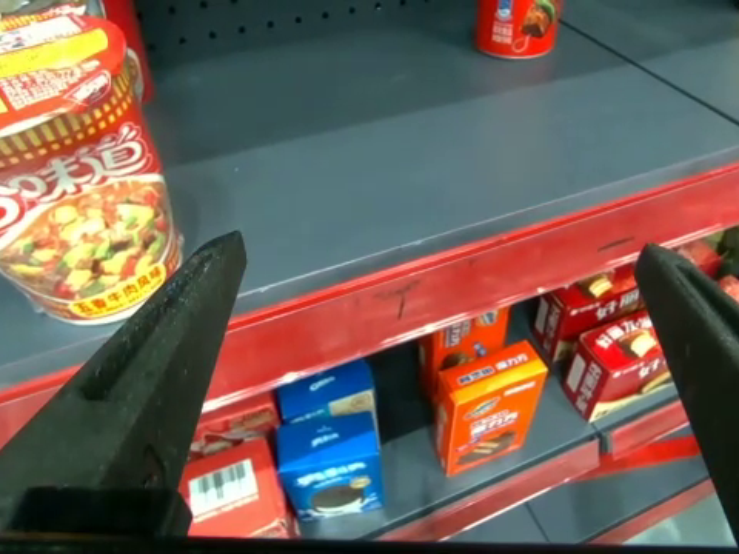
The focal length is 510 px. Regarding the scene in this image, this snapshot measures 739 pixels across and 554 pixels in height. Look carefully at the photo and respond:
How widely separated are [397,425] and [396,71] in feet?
1.340

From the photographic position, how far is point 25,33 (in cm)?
20.4

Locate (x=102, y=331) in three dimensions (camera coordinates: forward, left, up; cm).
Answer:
(24.3, 12.5, -2.6)

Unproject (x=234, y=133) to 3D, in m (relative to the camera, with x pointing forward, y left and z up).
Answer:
(0.351, 0.092, 0.097)

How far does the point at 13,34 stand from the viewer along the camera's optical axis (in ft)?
0.669

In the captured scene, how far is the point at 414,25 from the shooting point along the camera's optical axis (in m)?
0.452

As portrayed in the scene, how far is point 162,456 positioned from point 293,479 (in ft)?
1.385

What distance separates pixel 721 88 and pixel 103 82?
0.401 m

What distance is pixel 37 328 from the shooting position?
0.811ft

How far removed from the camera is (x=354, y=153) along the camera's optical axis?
327 millimetres

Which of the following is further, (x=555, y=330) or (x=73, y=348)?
(x=555, y=330)

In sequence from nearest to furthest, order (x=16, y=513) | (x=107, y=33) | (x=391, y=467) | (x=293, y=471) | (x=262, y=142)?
(x=16, y=513)
(x=107, y=33)
(x=262, y=142)
(x=293, y=471)
(x=391, y=467)

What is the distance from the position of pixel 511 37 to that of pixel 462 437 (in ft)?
1.246

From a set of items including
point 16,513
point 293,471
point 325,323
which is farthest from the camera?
point 293,471

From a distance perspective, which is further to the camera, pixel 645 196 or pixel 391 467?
pixel 391 467

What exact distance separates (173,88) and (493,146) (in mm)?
247

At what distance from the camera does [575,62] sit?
39.7 centimetres

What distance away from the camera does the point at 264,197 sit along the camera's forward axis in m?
0.301

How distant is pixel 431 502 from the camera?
562 mm

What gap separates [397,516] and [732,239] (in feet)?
1.942

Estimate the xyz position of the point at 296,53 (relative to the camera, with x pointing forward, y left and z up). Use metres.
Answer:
(0.428, 0.061, 0.186)

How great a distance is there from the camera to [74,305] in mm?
236

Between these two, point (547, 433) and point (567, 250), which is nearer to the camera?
point (567, 250)
